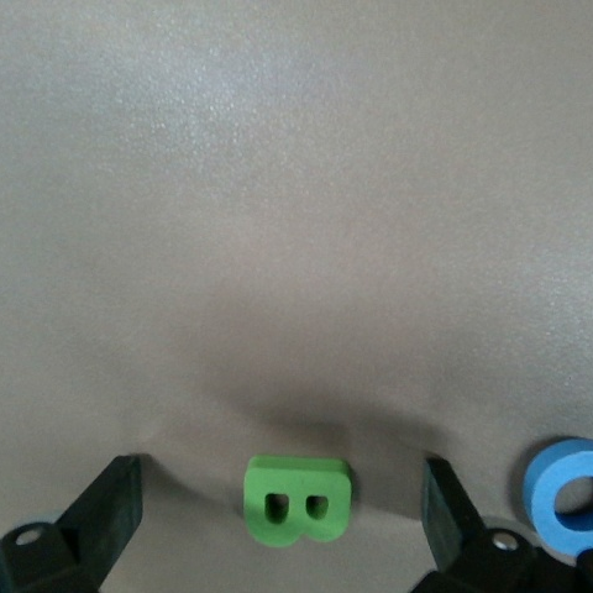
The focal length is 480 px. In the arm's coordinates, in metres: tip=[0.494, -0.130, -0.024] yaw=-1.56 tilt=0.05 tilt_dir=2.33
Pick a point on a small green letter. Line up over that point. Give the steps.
Small green letter: at (297, 497)
Going straight down, the gripper lands at: (282, 482)
Offset right in the picture: about 0.007 m
Offset up in the picture: about 0.009 m (measured in the arm's xy plane; from this camera angle, the point appears below the landing spot)
Picture right, in the arm's axes = (cos(yaw), sin(yaw)) = (cos(-1.56), sin(-1.56)) = (0.011, -1.000)
Picture up, in the arm's axes = (-sin(yaw), cos(yaw)) = (1.000, 0.011)
Move = offset right * picture right + offset up * picture up = 0.007 * (0.011, -1.000) + 0.009 * (1.000, 0.011) = (0.009, -0.007) m
Target = tip + move = (0.494, -0.130) + (0.009, -0.007) = (0.503, -0.137) m
Distance to move = sqrt(0.009^2 + (-0.007)^2) = 0.011 m
Lined up before the move (within 0.02 m)? 0.011 < 0.02, so yes
